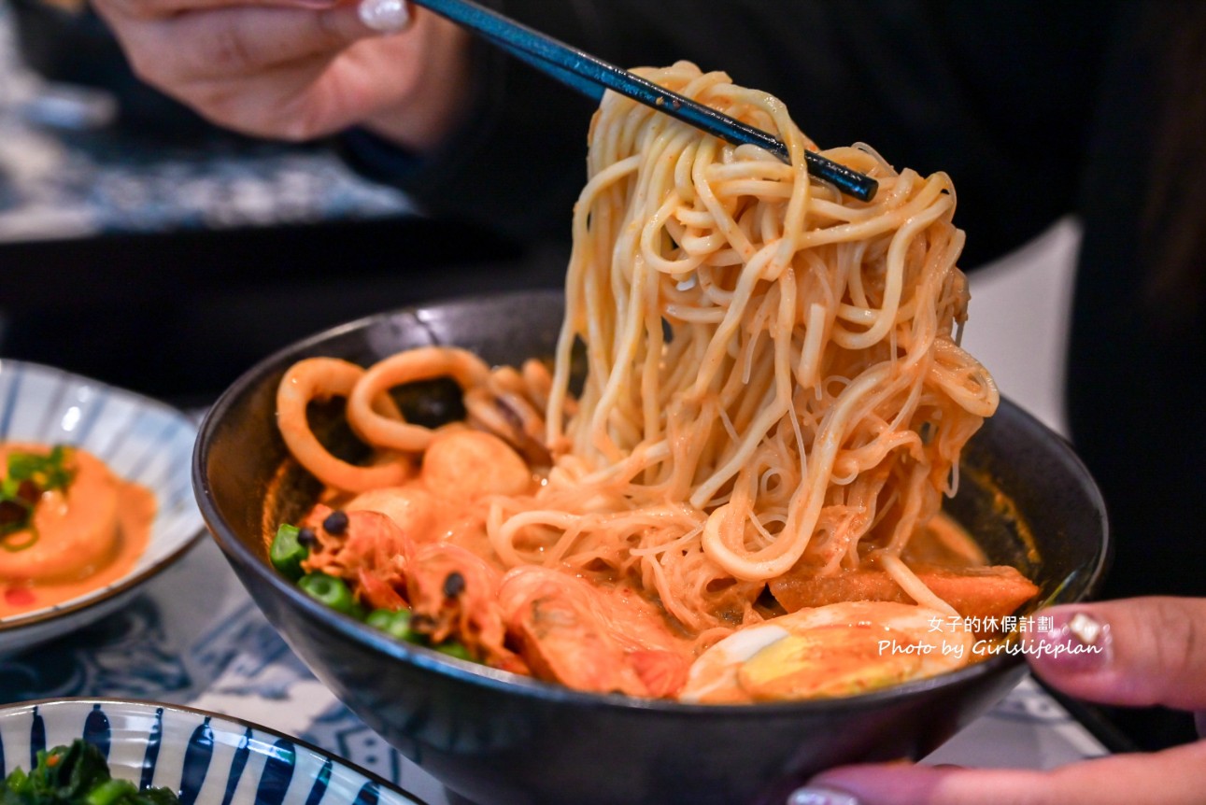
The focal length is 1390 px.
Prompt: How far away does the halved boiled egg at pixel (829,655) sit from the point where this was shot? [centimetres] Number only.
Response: 27.2

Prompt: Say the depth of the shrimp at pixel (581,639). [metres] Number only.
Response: 0.275

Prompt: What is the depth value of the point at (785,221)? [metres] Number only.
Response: 0.311

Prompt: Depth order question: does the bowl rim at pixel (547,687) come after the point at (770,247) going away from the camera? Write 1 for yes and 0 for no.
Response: 0

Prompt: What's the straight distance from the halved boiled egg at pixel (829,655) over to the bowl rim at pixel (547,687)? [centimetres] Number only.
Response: 6.0

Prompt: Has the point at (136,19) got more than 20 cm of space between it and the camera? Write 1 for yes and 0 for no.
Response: 1

